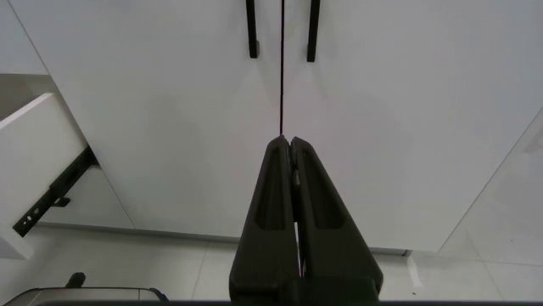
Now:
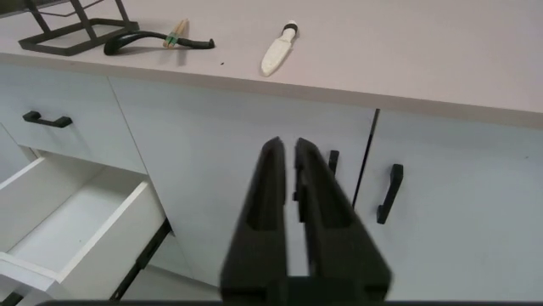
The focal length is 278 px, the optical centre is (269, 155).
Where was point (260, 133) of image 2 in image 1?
out of view
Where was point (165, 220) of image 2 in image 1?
[87, 149]
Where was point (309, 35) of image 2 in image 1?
out of view
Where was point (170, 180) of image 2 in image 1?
[78, 76]
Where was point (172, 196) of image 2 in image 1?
[86, 103]
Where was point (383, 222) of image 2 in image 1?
[312, 60]
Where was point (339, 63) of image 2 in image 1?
out of view
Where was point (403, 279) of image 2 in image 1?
[348, 152]
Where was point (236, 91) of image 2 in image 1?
out of view
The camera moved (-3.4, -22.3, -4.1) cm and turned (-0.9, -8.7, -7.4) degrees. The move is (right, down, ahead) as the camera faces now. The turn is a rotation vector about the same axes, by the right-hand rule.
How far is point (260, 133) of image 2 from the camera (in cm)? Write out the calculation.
In image 1: out of view, so can't triangulate
Depth ~ 39.2 cm
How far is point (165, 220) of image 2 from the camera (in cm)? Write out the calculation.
In image 1: (87, 149)
Lens distortion: small
Corrected for the turn = (87, 149) rotated by (0.9, 8.7, 7.4) degrees = (144, 126)
Disparity in y = 126 - 220 = -94 px
Pixels from centre = 126 - 155 = -29 px
Depth = (focal length * move down - pixels from centre * move ahead) / disparity = (278 * (-22.3) - (-29) * (-4.1)) / (-94) = (-6199.4 - 118.9) / (-94) = -6318.3 / (-94) = 67.2 cm
